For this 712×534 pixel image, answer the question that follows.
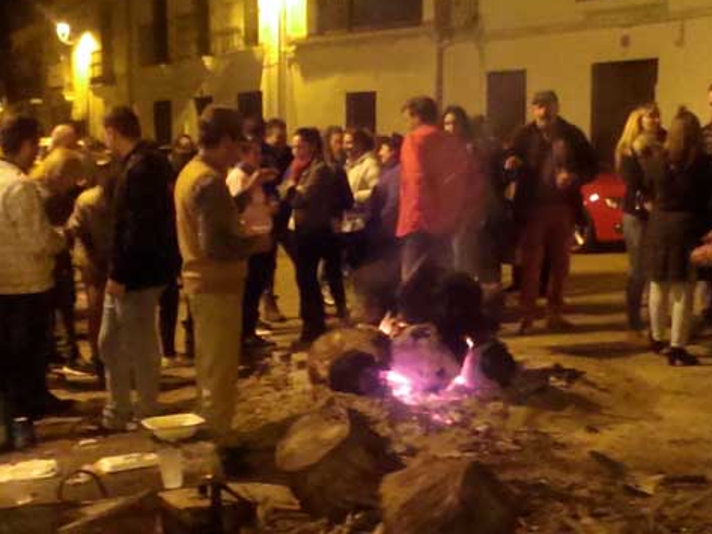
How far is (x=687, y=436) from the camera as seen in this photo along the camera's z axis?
6.59 metres

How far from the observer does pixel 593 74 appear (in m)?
20.1

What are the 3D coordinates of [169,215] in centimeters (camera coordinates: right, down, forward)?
(-109, -30, 678)

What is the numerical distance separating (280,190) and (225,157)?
384cm

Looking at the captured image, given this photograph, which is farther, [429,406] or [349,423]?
[429,406]

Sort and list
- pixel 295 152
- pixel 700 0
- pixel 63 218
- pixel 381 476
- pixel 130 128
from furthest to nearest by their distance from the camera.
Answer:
pixel 700 0 → pixel 295 152 → pixel 63 218 → pixel 130 128 → pixel 381 476

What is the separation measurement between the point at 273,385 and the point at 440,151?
2.12 m

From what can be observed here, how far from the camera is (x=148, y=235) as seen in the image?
6636 millimetres

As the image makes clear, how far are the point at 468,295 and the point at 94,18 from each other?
33658 mm

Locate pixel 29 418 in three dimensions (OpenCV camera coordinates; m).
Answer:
(-1.91, 0.89, 6.83)

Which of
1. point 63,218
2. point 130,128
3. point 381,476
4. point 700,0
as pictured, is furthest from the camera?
point 700,0

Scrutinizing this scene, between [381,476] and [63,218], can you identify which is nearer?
[381,476]

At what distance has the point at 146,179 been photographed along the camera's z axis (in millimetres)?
6665

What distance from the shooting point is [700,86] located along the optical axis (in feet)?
59.7

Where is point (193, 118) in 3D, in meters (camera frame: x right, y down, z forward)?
(-4.58, -4.21, 32.73)

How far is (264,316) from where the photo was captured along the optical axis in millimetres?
11153

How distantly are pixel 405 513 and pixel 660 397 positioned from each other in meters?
3.44

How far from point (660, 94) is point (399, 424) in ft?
45.0

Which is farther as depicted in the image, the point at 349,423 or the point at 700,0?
the point at 700,0

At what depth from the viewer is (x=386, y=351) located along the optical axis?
758 centimetres

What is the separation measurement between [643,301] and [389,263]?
2175 millimetres

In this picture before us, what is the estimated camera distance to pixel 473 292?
7672 mm

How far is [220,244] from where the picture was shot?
629cm
